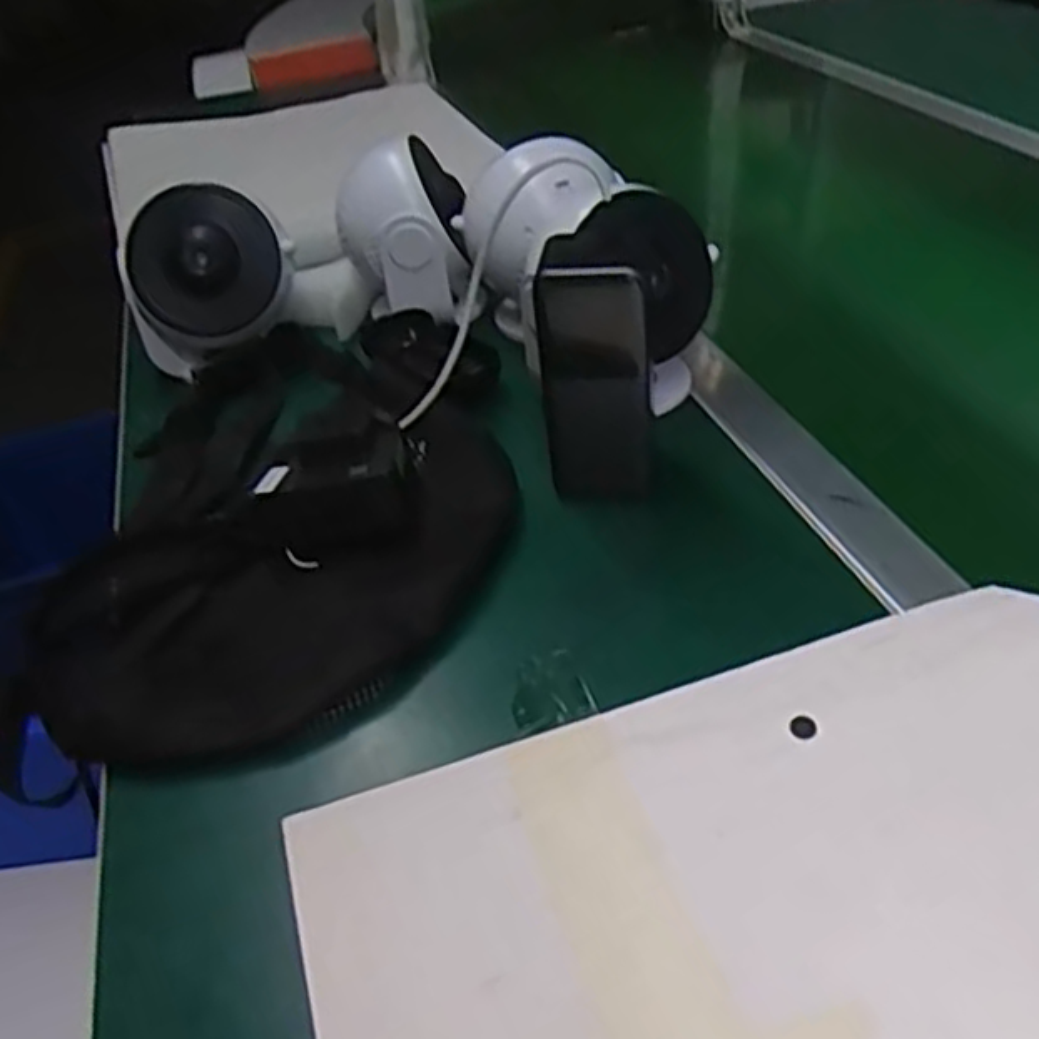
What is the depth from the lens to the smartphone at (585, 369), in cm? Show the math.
Edge pixels: (585, 268), (602, 499)
Physical span across the view ~ 11.7 cm
Span in pixels = sqrt((602 - 585)**2 + (499 - 268)**2) = 232 px
Focal length ~ 990 px
Distance from the camera = focal length * physical span / span in pixels = 990 * 11.7 / 232 = 49.9 cm
